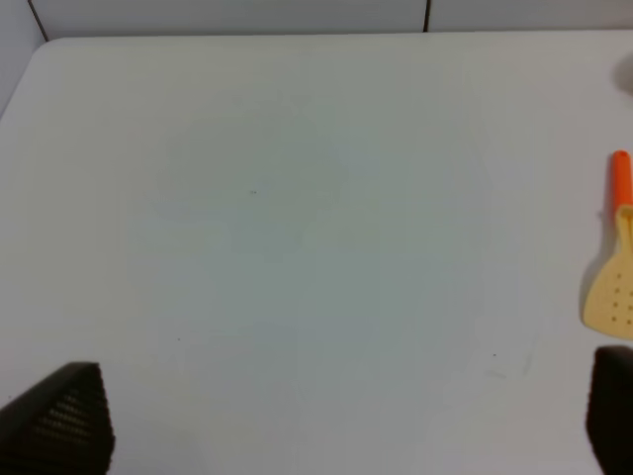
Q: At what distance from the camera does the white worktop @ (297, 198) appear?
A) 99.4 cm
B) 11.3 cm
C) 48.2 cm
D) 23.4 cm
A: C
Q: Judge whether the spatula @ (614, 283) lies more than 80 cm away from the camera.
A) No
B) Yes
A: A
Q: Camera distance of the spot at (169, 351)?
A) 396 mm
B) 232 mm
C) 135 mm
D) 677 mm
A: A
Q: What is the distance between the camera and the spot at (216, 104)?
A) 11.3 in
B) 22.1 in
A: B
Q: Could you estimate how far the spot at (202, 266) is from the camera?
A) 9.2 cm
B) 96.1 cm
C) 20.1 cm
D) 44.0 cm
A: D
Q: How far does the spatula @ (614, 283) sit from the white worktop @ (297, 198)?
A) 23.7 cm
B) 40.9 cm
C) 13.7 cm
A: A
